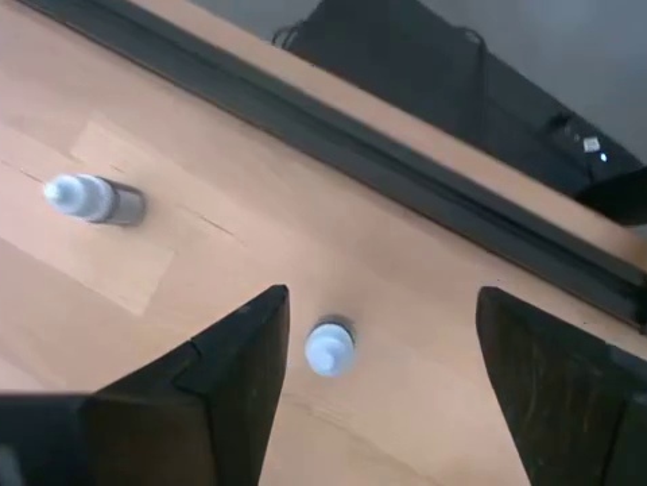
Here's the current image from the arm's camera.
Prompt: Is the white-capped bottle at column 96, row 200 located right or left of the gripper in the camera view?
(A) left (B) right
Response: A

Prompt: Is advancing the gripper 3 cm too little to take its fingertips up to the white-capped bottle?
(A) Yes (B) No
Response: A

